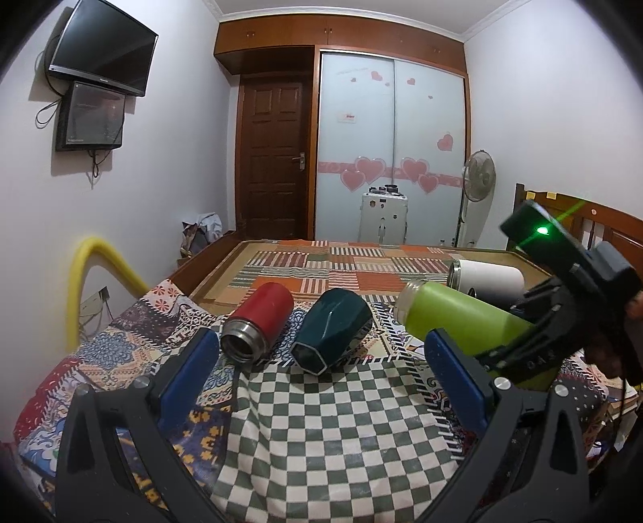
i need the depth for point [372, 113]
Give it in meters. Approximately 1.910 meters.
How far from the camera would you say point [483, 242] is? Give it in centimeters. Approximately 189.2 centimeters.
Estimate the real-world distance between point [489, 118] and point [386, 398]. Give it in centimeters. Looks like 239.9 centimeters.
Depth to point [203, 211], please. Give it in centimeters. 213.2 centimeters.
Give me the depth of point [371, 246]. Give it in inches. It's 55.9 inches away.
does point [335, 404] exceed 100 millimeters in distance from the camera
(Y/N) Y
